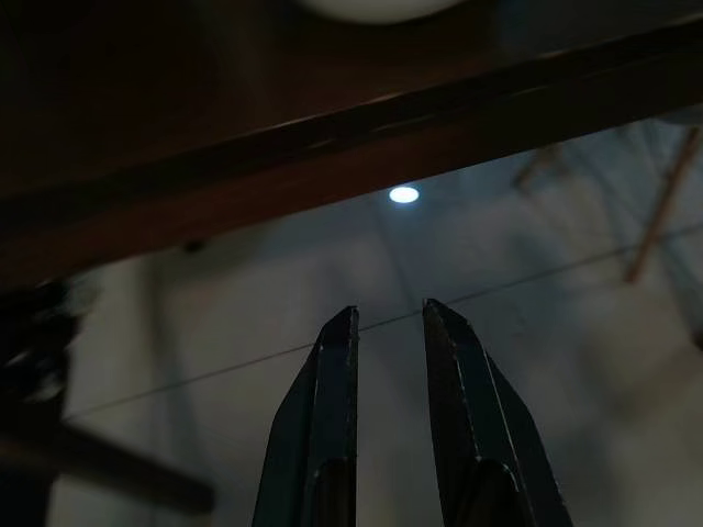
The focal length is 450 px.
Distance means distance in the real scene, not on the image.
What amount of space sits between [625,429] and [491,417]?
0.919 meters

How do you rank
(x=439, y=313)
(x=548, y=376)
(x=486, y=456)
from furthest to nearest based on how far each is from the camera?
(x=548, y=376)
(x=439, y=313)
(x=486, y=456)

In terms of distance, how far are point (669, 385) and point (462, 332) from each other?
0.964m

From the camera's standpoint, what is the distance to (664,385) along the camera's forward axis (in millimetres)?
838

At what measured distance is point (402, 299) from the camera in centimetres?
103.5

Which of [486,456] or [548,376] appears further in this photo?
[548,376]

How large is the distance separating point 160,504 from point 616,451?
804mm

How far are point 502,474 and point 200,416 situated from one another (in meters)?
0.954

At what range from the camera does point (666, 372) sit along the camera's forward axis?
0.851 m

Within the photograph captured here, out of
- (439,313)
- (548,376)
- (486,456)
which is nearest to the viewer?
(486,456)

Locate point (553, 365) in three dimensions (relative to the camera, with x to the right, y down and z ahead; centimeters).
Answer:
(39.2, 20.3, 88.5)

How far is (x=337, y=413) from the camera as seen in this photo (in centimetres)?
7.4

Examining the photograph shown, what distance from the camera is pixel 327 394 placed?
77 mm

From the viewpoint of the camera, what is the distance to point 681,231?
3.430 ft

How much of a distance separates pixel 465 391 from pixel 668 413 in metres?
0.958

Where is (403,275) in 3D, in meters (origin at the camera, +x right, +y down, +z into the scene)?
(0.117, 0.030, 1.083)

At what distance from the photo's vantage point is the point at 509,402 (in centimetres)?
7.6

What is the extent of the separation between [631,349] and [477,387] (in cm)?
97.1

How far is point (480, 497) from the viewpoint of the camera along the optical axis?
0.231ft

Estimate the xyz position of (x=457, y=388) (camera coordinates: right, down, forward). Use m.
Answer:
(0.018, 0.022, 0.078)

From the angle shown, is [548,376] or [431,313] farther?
[548,376]

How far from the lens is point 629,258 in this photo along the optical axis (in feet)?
3.350
